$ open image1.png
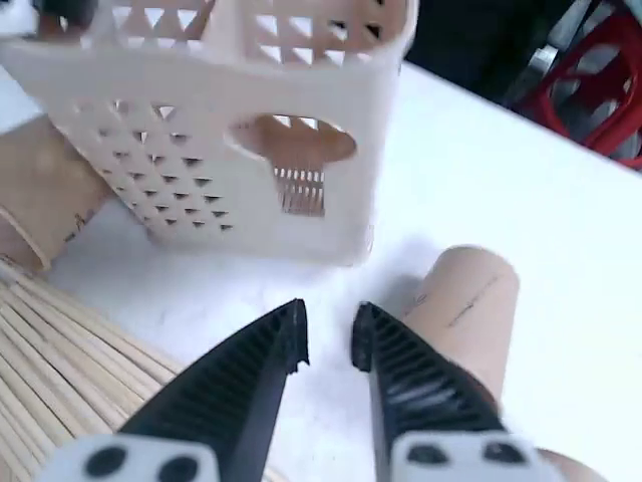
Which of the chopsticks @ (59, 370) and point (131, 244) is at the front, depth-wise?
chopsticks @ (59, 370)
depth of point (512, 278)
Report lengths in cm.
26.2
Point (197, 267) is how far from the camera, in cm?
28.5
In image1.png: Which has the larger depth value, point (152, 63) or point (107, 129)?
point (107, 129)
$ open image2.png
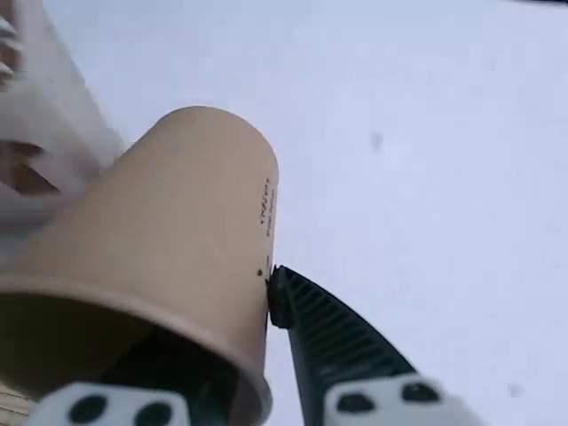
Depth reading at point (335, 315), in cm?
10.8
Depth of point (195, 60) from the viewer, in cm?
33.4
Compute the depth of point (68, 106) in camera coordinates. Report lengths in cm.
18.6
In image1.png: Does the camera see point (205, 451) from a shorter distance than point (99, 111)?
yes
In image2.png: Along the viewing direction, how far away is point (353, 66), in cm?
35.6
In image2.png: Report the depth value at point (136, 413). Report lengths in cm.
7.2
